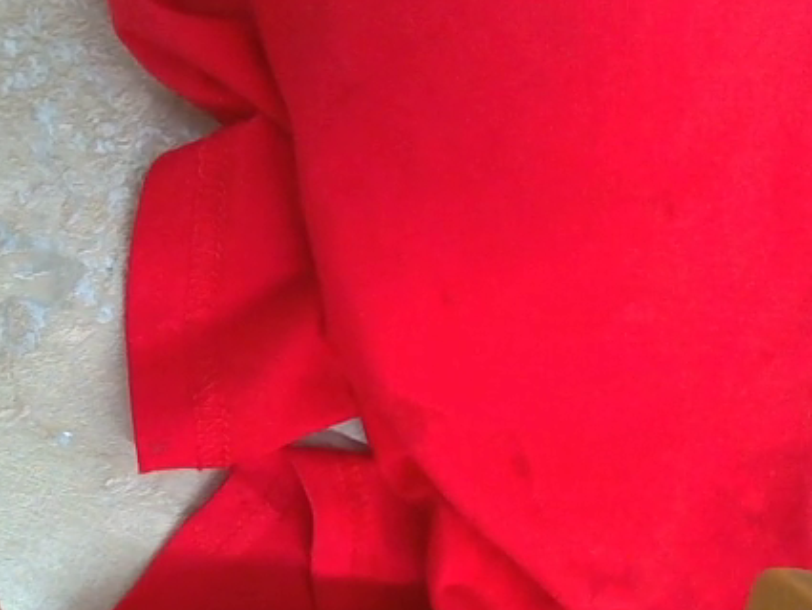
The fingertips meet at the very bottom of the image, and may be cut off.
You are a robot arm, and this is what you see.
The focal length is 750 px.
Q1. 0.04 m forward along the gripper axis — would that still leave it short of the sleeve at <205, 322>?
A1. yes

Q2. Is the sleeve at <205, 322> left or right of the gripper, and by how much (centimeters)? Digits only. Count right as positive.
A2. -3.7

